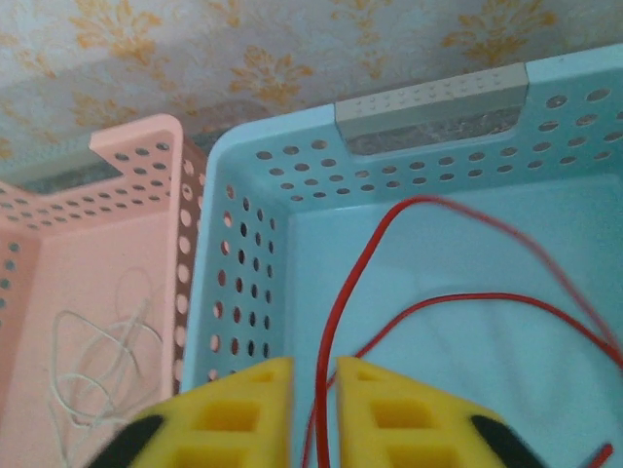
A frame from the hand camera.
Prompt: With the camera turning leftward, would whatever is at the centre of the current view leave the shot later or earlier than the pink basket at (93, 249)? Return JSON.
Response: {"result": "earlier"}

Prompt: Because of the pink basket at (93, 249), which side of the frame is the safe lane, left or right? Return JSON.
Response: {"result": "right"}

